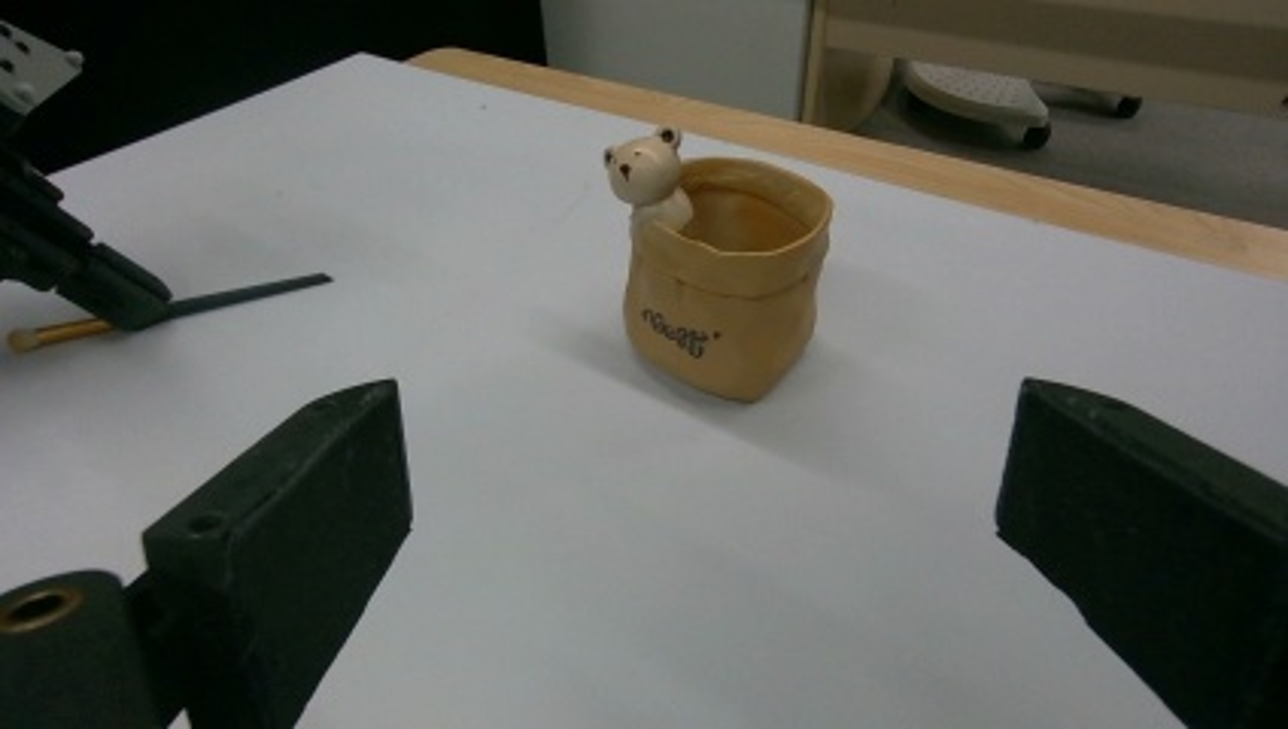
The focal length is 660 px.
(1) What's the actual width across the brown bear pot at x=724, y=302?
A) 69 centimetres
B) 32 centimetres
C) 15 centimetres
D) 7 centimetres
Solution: D
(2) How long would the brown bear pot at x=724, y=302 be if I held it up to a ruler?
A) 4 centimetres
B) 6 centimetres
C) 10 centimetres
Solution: C
